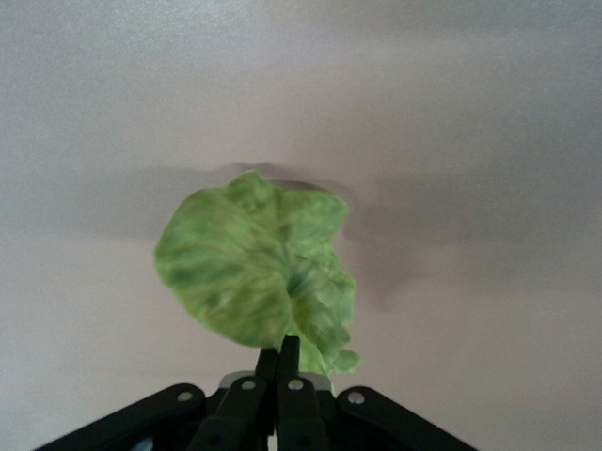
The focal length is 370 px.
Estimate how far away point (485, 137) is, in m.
0.197
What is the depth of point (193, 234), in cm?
16.7
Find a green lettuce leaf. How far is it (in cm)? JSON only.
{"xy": [245, 257], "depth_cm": 16.7}
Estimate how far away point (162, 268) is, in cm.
16.5
